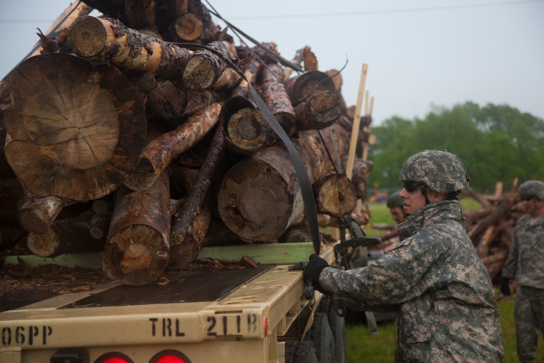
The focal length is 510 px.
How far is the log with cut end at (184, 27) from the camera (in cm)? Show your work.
Endpoints: (170, 27), (203, 27)
True size ≈ 26.0 cm
Size in the image = 203 − 170 = 33 px
Distance from the camera = focal length × true size / size in the image = 510 × 26.0 / 33 = 401.8 cm
